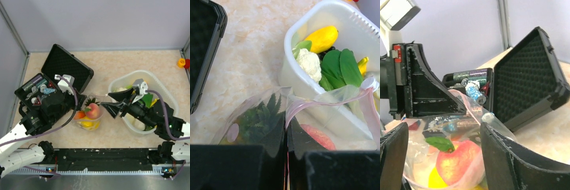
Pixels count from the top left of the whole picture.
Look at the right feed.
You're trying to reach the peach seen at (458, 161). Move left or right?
right
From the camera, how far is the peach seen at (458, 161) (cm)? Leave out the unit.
26.4
